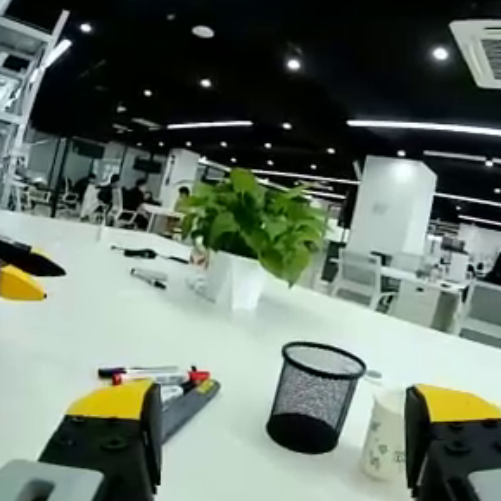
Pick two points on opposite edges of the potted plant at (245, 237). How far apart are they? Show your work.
Actual size ~ 27.2 cm
Edge pixels: (209, 255), (312, 206)
Size in the image = sqrt((312 - 209)**2 + (255 - 206)**2) = 114 px
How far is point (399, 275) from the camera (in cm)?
318.0
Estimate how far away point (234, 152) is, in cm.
534.2
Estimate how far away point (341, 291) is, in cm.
334.4
